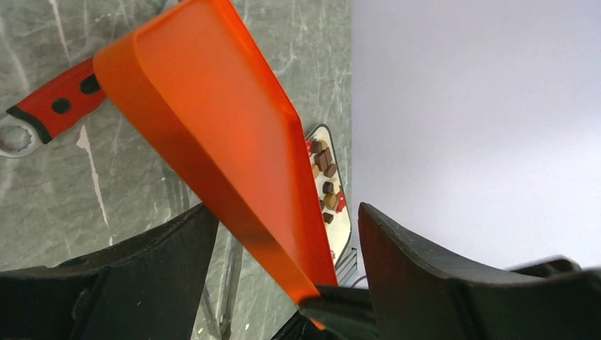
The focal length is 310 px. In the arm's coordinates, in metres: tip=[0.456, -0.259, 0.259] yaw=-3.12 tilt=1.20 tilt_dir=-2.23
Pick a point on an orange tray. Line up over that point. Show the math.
Orange tray: at (188, 81)
Going straight down, the gripper lands at: (71, 178)
Offset right in the picture: about -0.008 m (measured parallel to the ground, though from here the point appears right of the landing spot)
Offset up in the picture: about 0.066 m
Picture right, in the arm's axes = (cos(yaw), sin(yaw)) = (cos(-3.12), sin(-3.12)) = (-1.000, -0.022)
Picture up, in the arm's axes = (-sin(yaw), cos(yaw)) = (0.022, -1.000)
Move = offset right * picture right + offset up * picture up = -0.008 * (-1.000, -0.022) + 0.066 * (0.022, -1.000) = (0.009, -0.066) m
Goal = tip + move = (0.456, -0.259) + (0.009, -0.066) = (0.465, -0.325) m
Length of the move = sqrt(0.009^2 + (-0.066)^2) = 0.067 m
Lined up before the move (within 0.02 m)? 0.067 >= 0.02, so no
